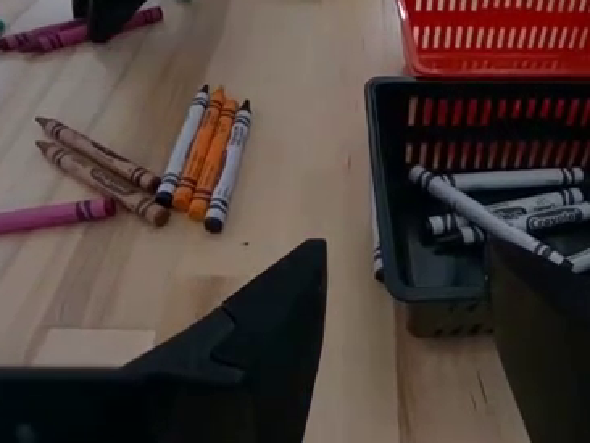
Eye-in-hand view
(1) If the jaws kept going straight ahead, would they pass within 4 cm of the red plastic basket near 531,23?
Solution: no
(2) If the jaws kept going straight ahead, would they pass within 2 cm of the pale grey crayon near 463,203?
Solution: no
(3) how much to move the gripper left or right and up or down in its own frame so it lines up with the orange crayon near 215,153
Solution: 8.8 cm to the left; 2.4 cm down
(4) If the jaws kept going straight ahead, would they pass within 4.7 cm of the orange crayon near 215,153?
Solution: no
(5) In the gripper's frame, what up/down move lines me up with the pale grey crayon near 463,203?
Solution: 3.6 cm down
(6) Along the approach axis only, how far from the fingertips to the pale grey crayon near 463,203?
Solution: 11.8 cm
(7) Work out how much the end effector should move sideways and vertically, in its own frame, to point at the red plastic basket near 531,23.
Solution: 9.3 cm to the right; 3.3 cm up
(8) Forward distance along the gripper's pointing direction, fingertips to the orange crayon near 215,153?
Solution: 15.4 cm
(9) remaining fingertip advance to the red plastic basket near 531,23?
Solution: 24.8 cm
